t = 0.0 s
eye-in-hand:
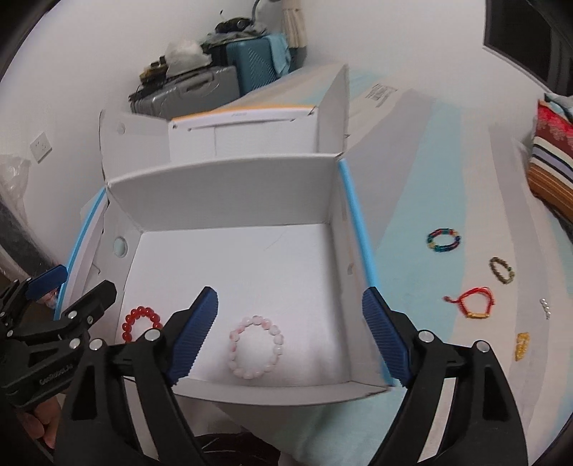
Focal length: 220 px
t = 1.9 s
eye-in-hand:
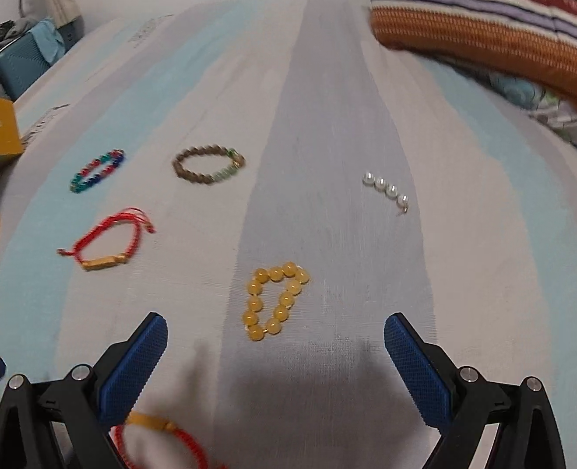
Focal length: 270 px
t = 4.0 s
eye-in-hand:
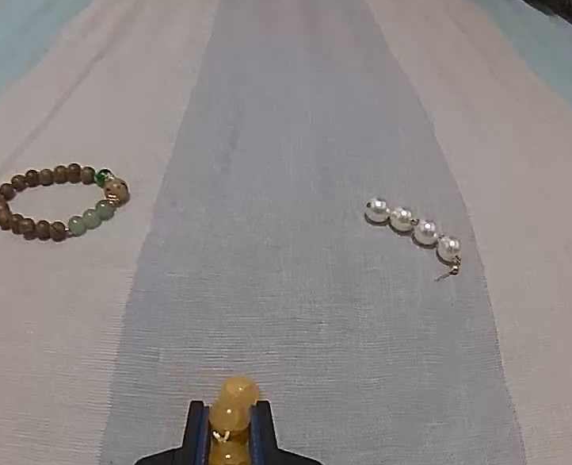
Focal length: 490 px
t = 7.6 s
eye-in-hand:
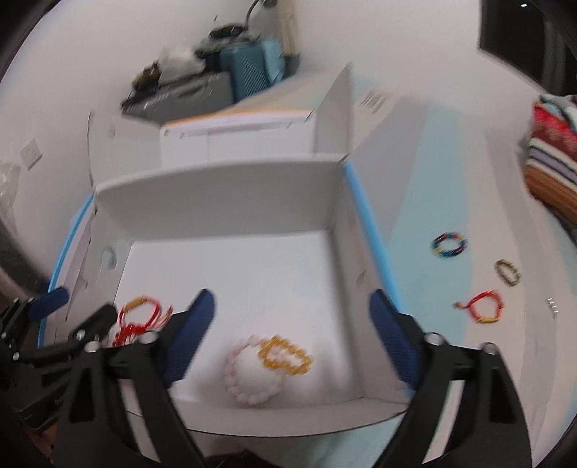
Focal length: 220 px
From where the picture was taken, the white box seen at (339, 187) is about 9.8 inches away.
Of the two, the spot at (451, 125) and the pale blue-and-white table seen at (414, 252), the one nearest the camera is the pale blue-and-white table seen at (414, 252).
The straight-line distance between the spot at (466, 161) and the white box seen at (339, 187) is 23.5 inches.
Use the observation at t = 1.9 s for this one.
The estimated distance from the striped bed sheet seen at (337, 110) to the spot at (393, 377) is 11.8 inches.
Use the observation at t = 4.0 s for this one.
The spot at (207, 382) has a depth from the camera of 6.3 inches.
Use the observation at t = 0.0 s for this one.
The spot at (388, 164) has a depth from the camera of 17.7 inches.
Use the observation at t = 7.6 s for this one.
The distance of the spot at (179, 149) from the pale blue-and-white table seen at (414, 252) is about 19.4 inches.
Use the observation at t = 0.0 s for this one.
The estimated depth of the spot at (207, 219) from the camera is 12.3 inches.
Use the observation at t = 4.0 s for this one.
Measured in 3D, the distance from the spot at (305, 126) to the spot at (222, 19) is 8.1 inches.
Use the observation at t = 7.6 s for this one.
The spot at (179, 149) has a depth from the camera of 16.1 inches.
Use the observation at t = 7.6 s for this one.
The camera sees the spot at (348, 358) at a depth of 8.1 inches.
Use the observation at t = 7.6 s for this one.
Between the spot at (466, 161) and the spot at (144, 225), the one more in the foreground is the spot at (144, 225).
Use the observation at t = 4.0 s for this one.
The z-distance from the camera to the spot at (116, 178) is 8.8 inches.
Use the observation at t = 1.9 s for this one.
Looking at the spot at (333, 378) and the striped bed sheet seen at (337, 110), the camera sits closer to the spot at (333, 378).
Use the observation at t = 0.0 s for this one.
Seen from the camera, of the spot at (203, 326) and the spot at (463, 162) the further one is the spot at (463, 162).
